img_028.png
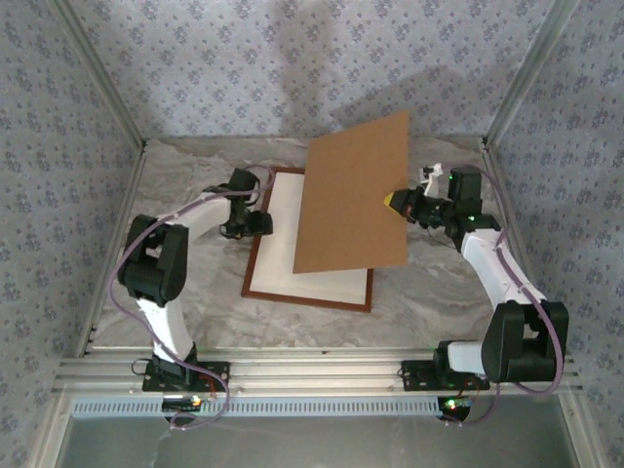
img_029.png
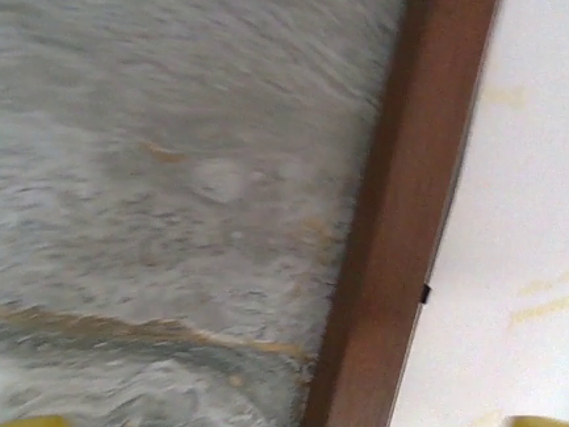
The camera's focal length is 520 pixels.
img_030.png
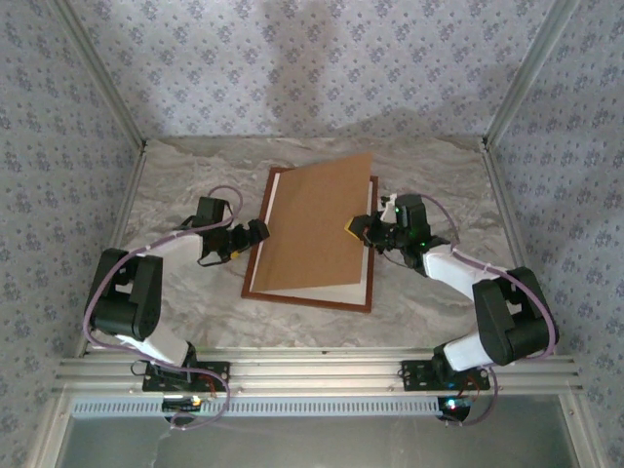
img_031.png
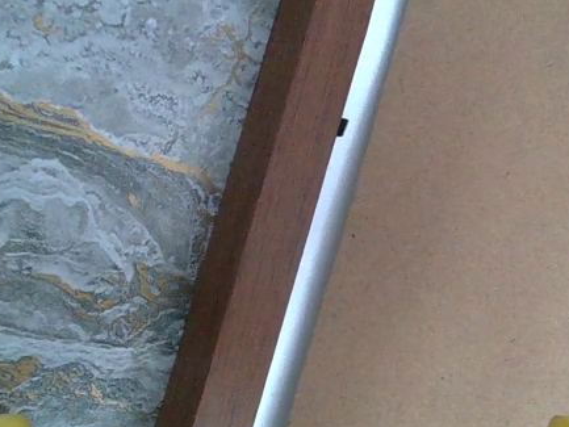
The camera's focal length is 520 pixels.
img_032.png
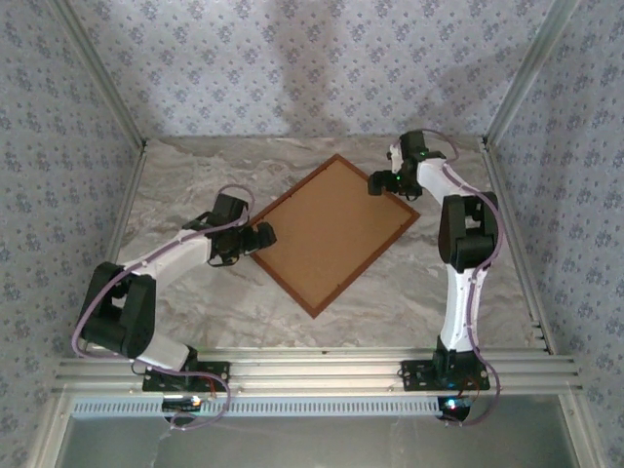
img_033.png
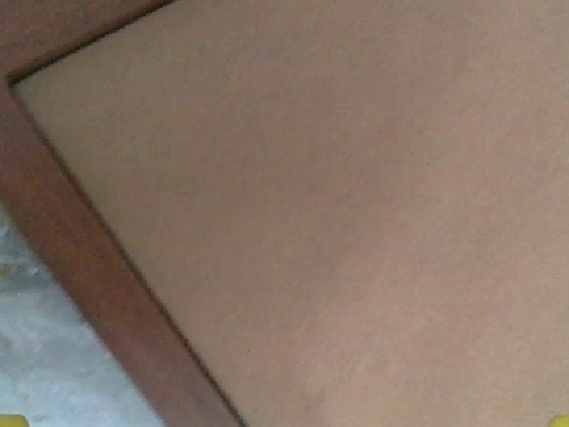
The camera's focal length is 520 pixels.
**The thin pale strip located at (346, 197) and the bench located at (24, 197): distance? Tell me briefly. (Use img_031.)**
About 7.8 centimeters apart.

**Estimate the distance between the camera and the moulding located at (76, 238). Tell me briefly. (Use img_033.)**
Somewhere near 12.5 centimeters.

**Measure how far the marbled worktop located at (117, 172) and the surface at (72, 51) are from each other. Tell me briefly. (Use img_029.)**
Close to 2.6 centimeters.

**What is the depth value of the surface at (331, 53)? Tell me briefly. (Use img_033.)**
15.2 centimeters from the camera.

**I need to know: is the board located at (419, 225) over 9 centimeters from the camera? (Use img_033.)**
yes

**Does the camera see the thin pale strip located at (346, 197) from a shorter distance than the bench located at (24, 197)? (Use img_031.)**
no

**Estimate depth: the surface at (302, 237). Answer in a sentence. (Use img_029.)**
It's about 12.3 centimeters away.

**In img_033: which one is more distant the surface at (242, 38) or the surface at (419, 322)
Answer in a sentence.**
My answer is the surface at (419, 322).

